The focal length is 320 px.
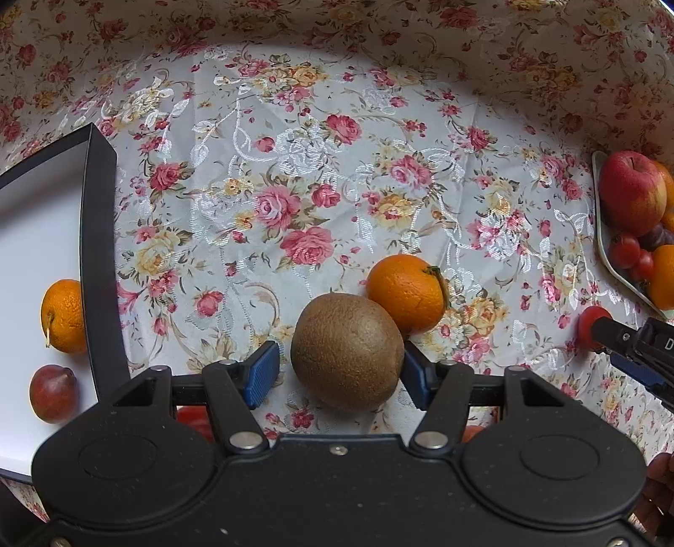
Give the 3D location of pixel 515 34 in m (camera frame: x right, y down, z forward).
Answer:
(0.145, -0.199, 0.172)

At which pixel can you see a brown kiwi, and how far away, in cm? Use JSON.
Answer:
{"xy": [348, 351], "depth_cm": 11.5}

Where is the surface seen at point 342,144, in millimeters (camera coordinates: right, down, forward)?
(2, -86, 198)

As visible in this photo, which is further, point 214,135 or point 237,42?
point 237,42

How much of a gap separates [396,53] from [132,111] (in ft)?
0.75

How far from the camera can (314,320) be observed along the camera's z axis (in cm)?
12.4

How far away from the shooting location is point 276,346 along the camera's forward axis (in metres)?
0.14

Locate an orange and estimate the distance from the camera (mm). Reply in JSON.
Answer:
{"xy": [407, 293], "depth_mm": 145}

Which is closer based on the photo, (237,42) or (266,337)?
(266,337)

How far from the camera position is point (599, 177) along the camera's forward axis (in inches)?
8.27

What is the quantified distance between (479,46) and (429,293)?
0.23 metres

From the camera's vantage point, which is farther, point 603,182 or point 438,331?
point 603,182

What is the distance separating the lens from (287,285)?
0.567 ft

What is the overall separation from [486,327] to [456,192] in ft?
0.30

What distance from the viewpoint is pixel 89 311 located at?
0.12m

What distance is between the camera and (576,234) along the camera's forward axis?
211 mm

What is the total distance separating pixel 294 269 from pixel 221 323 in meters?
0.05

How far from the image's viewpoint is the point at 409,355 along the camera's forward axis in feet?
0.41

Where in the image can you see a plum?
(53,394)

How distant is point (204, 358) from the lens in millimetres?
157
